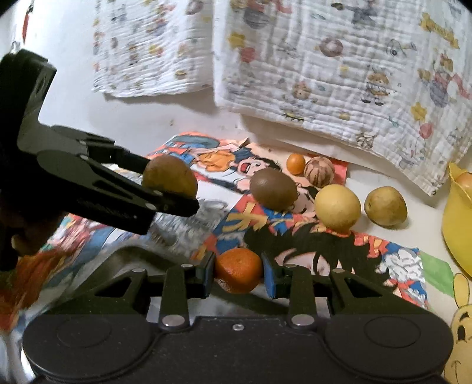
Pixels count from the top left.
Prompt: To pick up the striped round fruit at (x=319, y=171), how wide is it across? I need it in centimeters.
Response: 4.9 centimeters wide.

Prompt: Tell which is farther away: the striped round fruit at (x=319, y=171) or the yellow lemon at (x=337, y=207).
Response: The striped round fruit is deeper.

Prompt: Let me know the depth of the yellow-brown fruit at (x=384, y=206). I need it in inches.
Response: Maybe 9.6 inches.

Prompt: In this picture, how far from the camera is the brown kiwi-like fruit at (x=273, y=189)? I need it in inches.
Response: I'd say 10.8 inches.

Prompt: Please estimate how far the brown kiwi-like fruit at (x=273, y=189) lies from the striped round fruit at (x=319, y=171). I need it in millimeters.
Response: Roughly 99 millimeters in a straight line.

